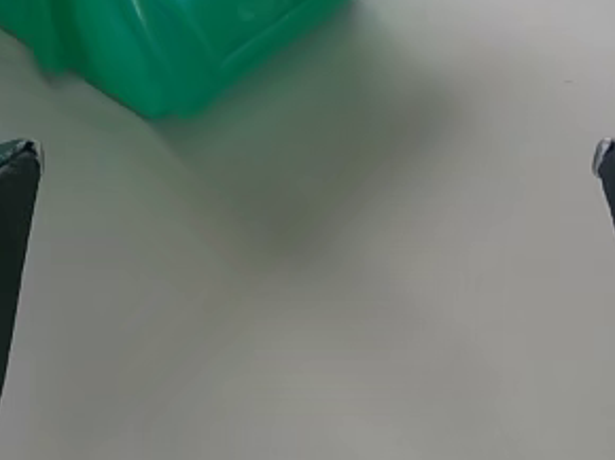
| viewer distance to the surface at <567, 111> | 10 inches. |
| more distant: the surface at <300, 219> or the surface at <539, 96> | The surface at <539, 96>. |
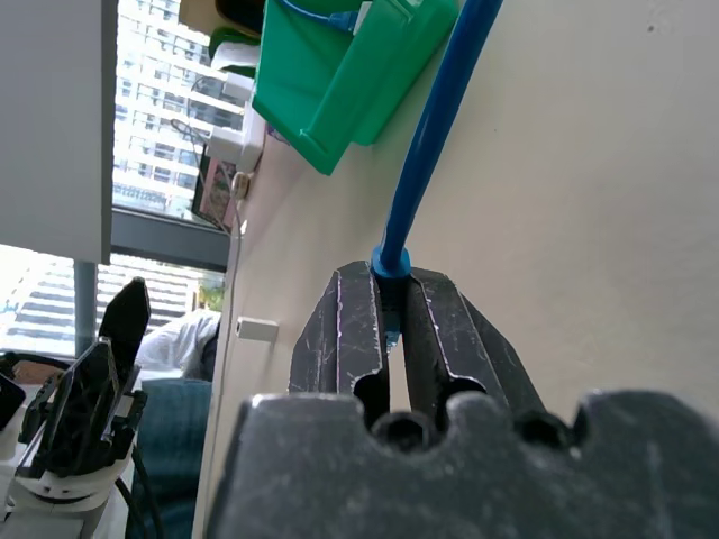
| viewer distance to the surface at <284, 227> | 18 inches. |
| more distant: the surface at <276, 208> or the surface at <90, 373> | The surface at <276, 208>. |
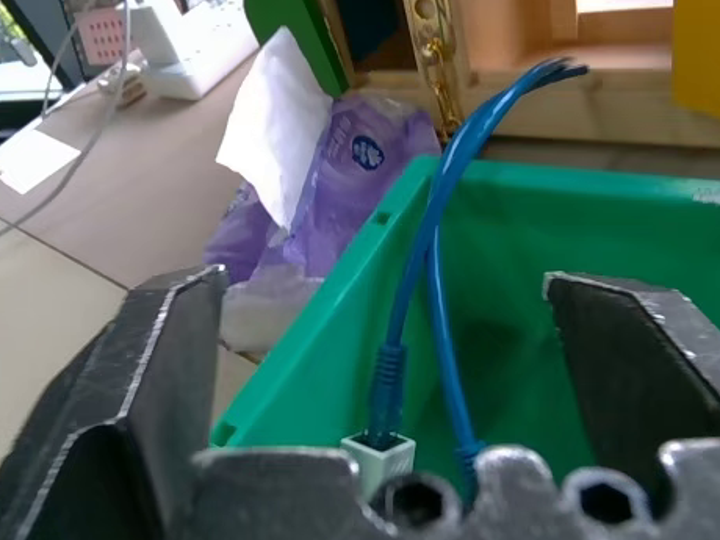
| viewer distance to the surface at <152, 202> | 17 inches. |
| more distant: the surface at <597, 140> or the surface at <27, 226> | The surface at <27, 226>. |
